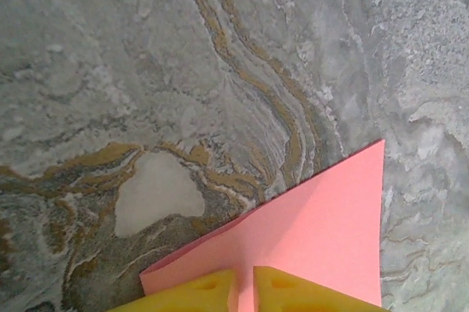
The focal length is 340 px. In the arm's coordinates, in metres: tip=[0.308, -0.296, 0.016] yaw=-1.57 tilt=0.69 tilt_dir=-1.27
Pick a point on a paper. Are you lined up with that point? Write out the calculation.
Paper: at (317, 218)
Where the gripper would land, going straight down: (236, 282)
Error right in the picture ≈ 0.034 m
Error up in the picture ≈ 0.010 m
Picture right, in the arm's axes = (cos(yaw), sin(yaw)) = (cos(-1.57), sin(-1.57)) = (0.001, -1.000)
Picture up, in the arm's axes = (-sin(yaw), cos(yaw)) = (1.000, 0.001)
Move = error right * picture right + error up * picture up = 0.034 * (0.001, -1.000) + 0.010 * (1.000, 0.001) = (0.010, -0.034) m
New position = tip + move = (0.308, -0.296) + (0.010, -0.034) = (0.318, -0.330) m
Distance to move = sqrt(0.010^2 + (-0.034)^2) = 0.035 m
Lined up (within 0.02 m)? 0.035 >= 0.02, so no
